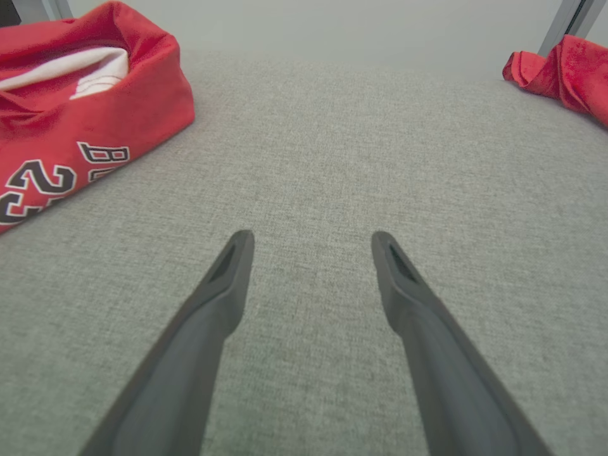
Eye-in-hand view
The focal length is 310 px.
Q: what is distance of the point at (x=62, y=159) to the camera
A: That's 15.9 cm.
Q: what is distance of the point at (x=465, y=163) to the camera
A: That's 18.7 cm.
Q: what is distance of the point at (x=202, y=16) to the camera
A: That's 62.8 cm.
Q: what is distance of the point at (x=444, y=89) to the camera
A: That's 27.5 cm.
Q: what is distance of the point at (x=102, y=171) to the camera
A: That's 17.6 cm.
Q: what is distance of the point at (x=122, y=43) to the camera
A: That's 18.5 cm.
